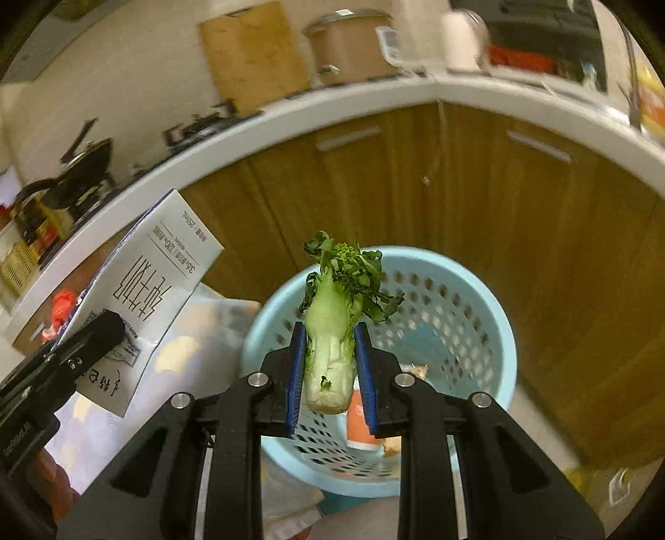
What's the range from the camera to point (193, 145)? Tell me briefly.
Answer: Roughly 0.401m from the viewpoint.
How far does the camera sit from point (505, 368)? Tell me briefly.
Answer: 0.170m.
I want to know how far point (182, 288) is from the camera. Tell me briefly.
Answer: Depth: 0.134m.
